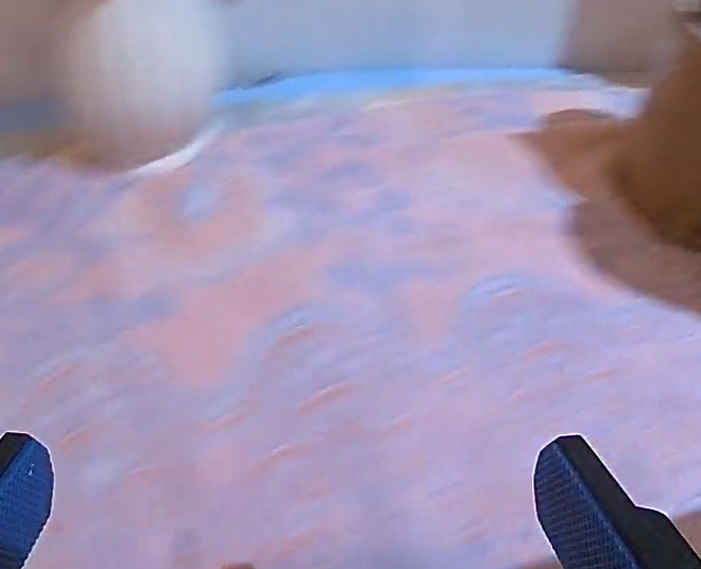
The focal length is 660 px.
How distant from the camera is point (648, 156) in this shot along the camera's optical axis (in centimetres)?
33.7

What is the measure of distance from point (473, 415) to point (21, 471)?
8.15 inches

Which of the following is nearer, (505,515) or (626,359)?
(505,515)

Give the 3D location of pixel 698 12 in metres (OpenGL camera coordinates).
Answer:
(0.186, 0.139, -0.286)

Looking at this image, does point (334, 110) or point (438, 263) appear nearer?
point (438, 263)

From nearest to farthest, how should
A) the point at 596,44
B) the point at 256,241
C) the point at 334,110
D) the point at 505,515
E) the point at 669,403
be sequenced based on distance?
the point at 505,515
the point at 669,403
the point at 256,241
the point at 334,110
the point at 596,44

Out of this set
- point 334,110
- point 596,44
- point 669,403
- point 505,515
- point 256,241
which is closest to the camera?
point 505,515

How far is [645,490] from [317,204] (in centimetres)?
21.5

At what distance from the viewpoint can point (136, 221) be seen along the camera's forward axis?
0.322 m

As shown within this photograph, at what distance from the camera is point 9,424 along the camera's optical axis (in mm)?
244

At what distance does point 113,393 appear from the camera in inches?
10.26

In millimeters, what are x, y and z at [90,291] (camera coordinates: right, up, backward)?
(-123, -4, -292)

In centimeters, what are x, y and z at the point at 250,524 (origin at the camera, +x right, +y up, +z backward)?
(-3.6, -9.1, -23.2)

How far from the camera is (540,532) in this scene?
0.237 meters

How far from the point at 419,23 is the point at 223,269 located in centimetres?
23.4

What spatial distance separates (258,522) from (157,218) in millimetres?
168

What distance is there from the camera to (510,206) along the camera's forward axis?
35.2 centimetres

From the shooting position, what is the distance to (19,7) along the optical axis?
333 mm

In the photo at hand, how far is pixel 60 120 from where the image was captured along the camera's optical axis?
393 millimetres

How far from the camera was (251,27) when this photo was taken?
1.288 ft

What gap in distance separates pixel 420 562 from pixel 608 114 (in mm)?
324

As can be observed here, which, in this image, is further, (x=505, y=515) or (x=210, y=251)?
(x=210, y=251)
